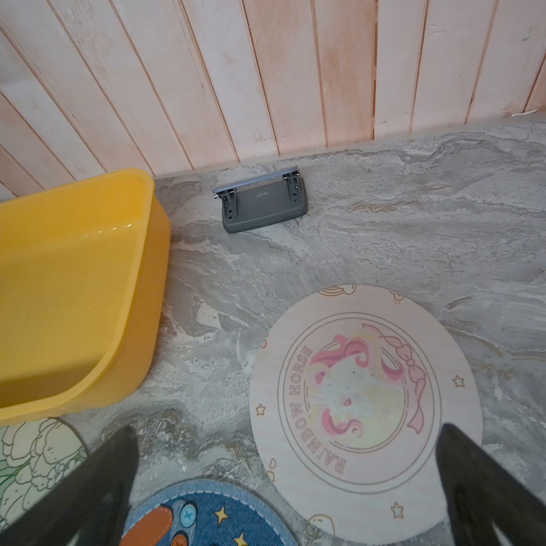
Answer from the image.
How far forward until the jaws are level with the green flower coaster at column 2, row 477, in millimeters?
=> Looks like 107 mm.
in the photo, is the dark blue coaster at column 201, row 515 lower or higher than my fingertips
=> In the photo, the dark blue coaster at column 201, row 515 appears lower than the fingertips.
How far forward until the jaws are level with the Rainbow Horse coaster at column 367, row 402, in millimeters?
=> Looks like 113 mm.
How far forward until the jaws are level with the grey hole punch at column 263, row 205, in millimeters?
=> Looks like 296 mm.
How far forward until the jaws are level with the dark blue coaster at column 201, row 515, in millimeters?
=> Looks like 66 mm.
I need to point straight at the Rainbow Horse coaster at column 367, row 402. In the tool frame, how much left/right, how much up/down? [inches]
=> Shift 2.3 in right and 4.4 in down.
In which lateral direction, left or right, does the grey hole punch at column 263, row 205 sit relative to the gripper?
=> Should be left.
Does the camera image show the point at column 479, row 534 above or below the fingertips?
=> In the camera image, the point at column 479, row 534 is below the fingertips.
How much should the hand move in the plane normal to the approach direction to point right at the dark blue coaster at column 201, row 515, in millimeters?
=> Go 69 mm left and 169 mm down.
